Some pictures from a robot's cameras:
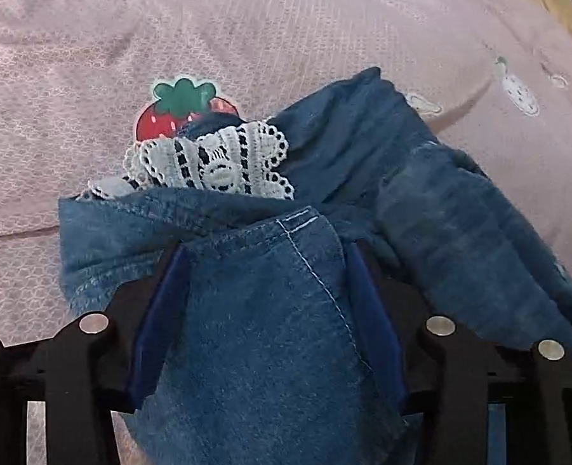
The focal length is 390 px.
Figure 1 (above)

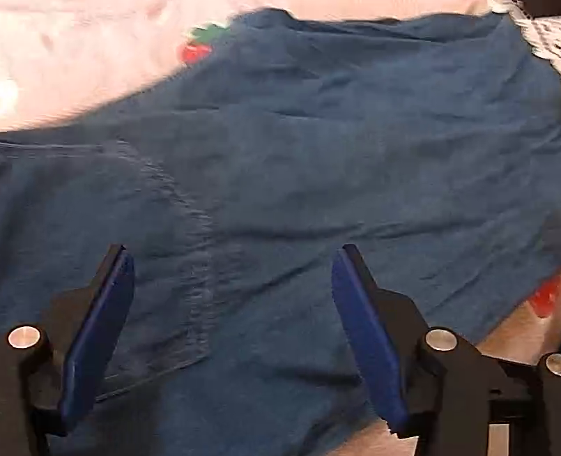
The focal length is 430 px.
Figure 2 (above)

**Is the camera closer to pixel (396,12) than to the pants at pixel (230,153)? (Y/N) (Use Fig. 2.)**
N.

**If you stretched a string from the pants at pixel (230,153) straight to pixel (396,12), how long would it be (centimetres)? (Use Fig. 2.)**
23.2 cm.

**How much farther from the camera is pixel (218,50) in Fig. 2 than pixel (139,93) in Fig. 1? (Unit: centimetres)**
5.4 cm.

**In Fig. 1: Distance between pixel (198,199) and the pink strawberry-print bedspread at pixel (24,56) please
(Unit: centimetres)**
14.7 cm.

